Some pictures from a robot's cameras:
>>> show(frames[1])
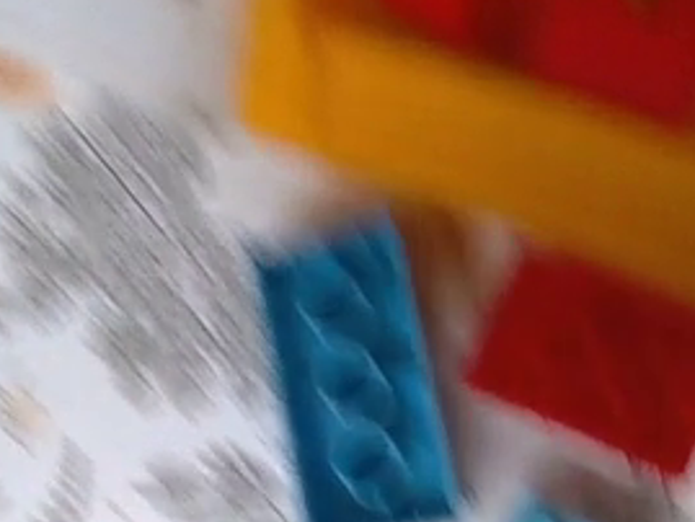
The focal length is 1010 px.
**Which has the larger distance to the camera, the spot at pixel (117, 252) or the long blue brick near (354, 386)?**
the spot at pixel (117, 252)

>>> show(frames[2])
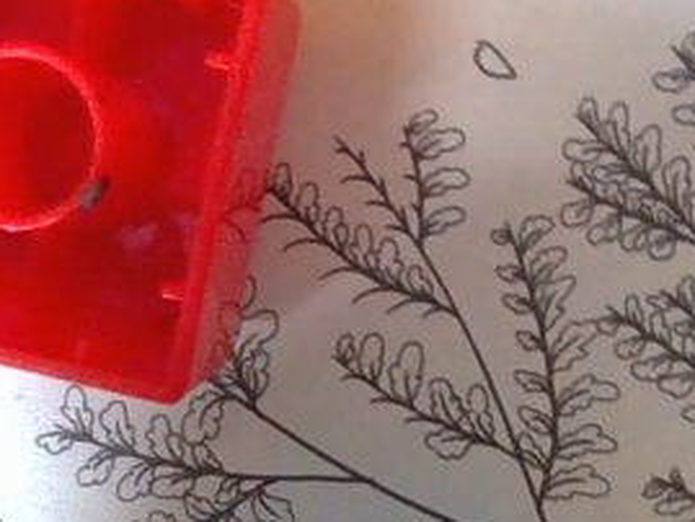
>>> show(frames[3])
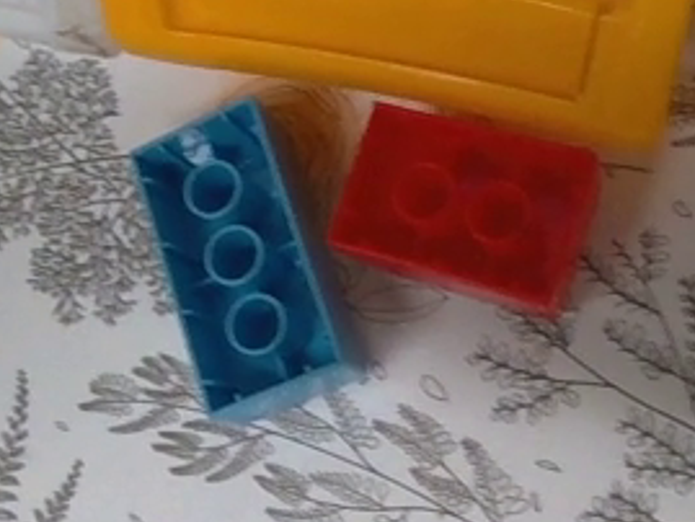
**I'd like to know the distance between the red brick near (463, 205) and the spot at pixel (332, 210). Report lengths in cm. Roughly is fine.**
4 cm

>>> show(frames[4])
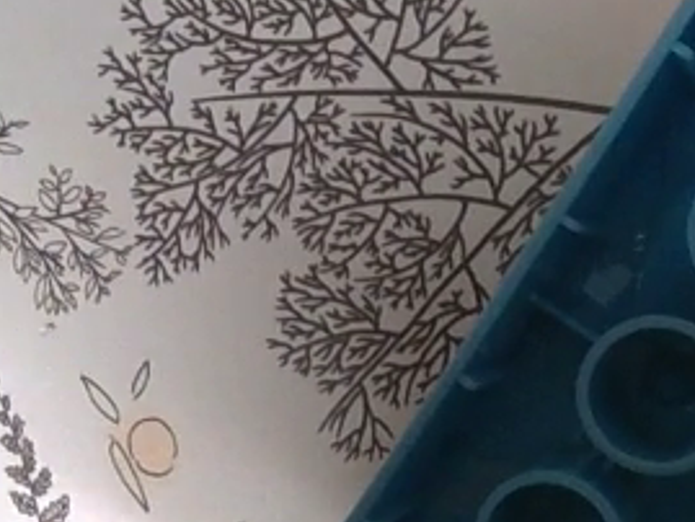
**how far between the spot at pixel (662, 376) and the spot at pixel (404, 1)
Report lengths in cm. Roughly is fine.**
5 cm

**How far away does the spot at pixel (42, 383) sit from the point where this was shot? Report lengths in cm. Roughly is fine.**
13 cm

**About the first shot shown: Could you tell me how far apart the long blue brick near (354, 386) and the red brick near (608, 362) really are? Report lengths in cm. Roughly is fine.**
5 cm

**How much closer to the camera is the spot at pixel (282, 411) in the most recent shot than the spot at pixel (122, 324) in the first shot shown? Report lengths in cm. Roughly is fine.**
12 cm

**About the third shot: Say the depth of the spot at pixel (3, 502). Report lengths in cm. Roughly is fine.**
24 cm

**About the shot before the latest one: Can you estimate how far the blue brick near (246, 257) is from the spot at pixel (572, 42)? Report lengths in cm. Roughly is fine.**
8 cm

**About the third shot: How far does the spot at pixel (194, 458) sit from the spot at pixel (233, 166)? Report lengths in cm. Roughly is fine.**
7 cm

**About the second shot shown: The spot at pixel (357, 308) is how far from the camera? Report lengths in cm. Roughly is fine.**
9 cm

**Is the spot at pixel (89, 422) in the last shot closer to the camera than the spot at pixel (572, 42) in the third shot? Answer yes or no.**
yes

